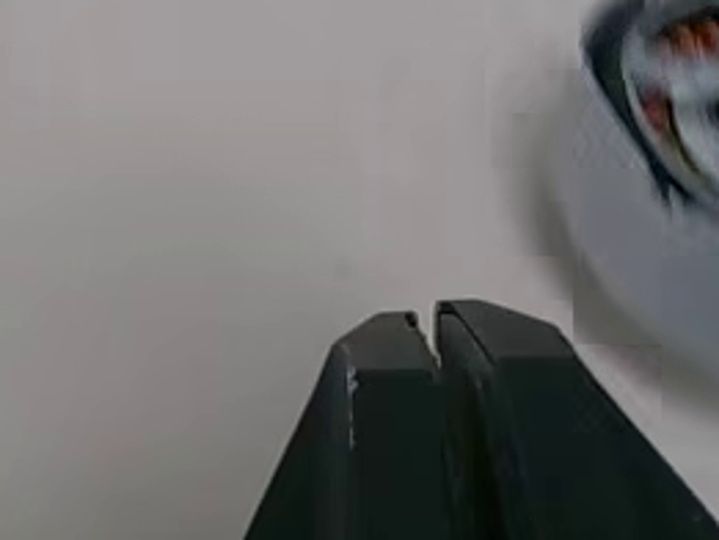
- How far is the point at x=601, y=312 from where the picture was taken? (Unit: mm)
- 183 millimeters
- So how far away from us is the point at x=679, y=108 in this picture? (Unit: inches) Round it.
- 7 inches
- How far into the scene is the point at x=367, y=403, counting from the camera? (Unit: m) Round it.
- 0.08 meters
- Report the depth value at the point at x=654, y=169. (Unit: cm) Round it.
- 17 centimeters
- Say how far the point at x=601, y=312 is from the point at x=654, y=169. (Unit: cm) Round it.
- 3 centimeters
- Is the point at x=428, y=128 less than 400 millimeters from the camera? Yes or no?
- Yes
